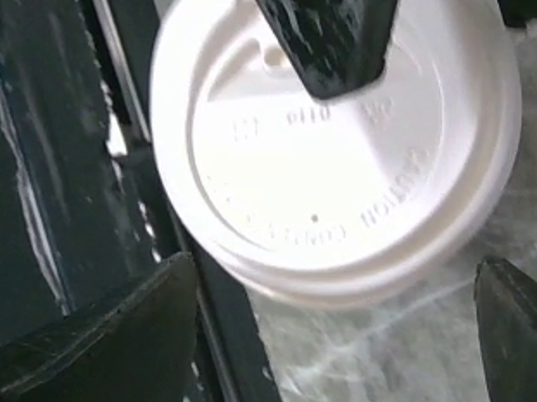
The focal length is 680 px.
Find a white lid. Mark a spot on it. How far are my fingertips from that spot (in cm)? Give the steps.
Where the fingertips would meet: pixel (335, 270), depth: about 14.9 cm
White lid: pixel (334, 202), depth: about 14.6 cm
Ahead = object depth - fingertip depth = 14.6 - 14.9 = -0.3 cm
Right of the fingertips: about 0.0 cm
Down from the fingertips: about -1.5 cm
Total distance = sqrt(ahead^2 + right^2 + down^2) = sqrt((-0.3)^2 + 0.0^2 + (-1.5)^2) = 1.5 cm
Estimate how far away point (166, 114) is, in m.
0.16
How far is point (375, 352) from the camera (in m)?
0.28
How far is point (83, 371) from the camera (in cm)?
8.9
